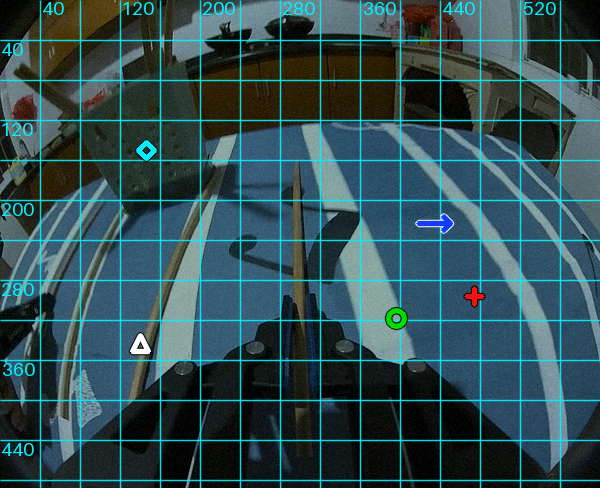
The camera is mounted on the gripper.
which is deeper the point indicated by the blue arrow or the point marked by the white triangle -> the point indicated by the blue arrow
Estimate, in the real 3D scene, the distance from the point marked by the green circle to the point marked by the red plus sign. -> 6.4 centimetres
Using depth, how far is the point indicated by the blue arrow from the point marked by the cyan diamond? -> 29.8 centimetres
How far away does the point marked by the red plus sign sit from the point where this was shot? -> 12.5 centimetres
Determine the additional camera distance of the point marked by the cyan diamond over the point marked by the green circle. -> 5.7 centimetres
